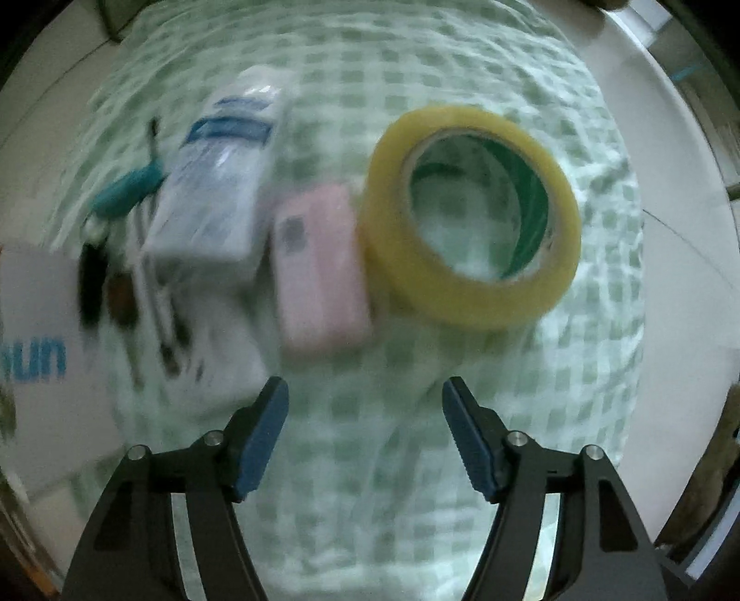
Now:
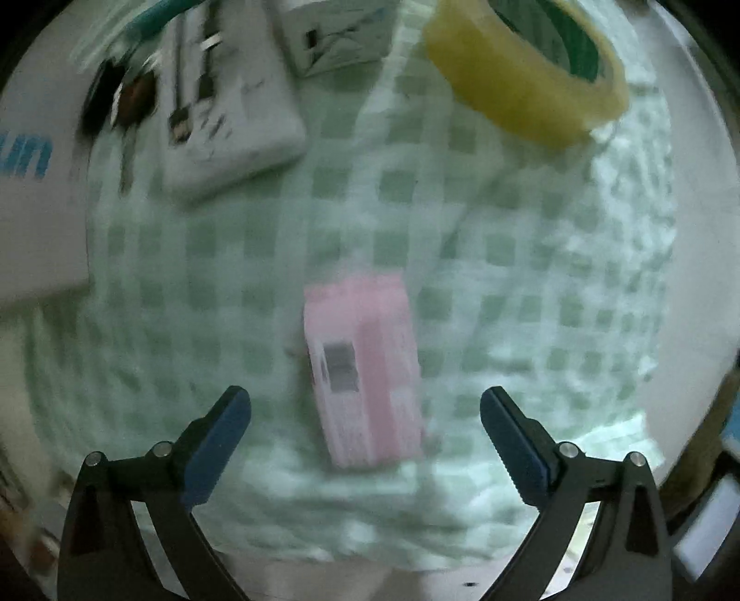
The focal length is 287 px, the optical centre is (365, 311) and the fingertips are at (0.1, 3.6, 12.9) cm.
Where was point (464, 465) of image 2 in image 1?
[429, 565]
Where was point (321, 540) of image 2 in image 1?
out of view
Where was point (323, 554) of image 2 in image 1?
out of view
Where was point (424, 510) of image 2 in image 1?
[392, 595]
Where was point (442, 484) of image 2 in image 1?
[405, 579]
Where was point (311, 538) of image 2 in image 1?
out of view
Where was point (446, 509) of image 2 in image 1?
[412, 595]
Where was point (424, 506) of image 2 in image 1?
[392, 595]
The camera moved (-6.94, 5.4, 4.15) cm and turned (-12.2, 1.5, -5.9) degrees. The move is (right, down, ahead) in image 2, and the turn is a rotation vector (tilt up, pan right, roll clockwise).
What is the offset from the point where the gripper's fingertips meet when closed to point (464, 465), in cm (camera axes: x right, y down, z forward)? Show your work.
In image 1: (429, 565)
Lens distortion: too large to triangulate
Estimated depth ≈ 13.9 cm
Right of the camera ≈ 5.7 cm
Down from the camera ≈ 8.8 cm
From the fingertips = (right, down, depth) - fingertips = (5.7, 8.8, 13.9) - (0.1, 3.6, 12.9) = (5.6, 5.2, 1.0) cm
If I closed now, would that point be between the fingertips? no
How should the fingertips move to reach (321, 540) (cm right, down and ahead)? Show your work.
In image 1: out of view, so can't triangulate
Estimated depth ≈ 13.8 cm
Right of the camera ≈ -2.8 cm
Down from the camera ≈ 14.6 cm
From the fingertips = (right, down, depth) - fingertips = (-2.8, 14.6, 13.8) - (0.1, 3.6, 12.9) = (-2.9, 11.0, 0.9) cm
If I closed now, would that point be between the fingertips? no
